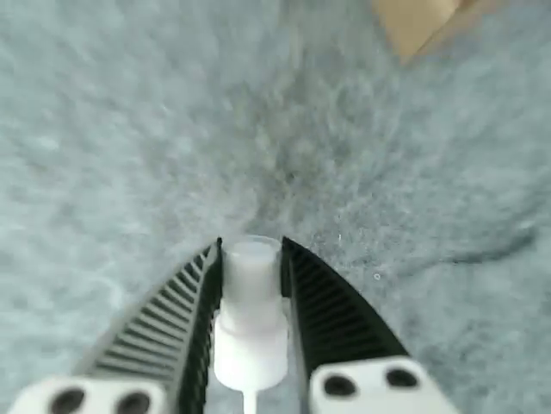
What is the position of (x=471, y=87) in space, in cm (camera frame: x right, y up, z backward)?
(9.1, 5.6, -17.9)

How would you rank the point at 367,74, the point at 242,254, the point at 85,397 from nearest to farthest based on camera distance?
the point at 85,397
the point at 242,254
the point at 367,74

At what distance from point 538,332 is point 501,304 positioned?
0.022 metres

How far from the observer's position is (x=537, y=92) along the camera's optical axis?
0.177 meters

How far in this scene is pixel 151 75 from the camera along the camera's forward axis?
19.4 centimetres

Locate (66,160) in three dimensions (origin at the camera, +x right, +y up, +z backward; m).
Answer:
(-0.107, 0.025, -0.201)

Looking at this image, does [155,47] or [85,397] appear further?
[155,47]

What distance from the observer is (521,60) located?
0.581ft

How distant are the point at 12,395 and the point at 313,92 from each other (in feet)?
0.739

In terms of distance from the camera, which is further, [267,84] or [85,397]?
[267,84]

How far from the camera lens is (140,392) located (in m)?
0.071

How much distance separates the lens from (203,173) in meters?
0.194

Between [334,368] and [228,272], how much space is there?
0.183ft

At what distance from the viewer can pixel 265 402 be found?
195 mm

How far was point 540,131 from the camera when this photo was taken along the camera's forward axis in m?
0.178

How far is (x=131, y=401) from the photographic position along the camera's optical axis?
2.77 inches

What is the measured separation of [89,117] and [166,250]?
0.078 metres

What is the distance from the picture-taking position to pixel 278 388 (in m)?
0.194

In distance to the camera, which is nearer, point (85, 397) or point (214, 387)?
point (85, 397)

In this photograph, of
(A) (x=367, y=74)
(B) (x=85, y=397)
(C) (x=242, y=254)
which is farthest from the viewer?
(A) (x=367, y=74)

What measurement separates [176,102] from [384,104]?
0.332 feet

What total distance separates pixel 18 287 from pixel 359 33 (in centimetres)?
21.6

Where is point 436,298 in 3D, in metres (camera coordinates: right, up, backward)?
(0.078, -0.043, -0.187)
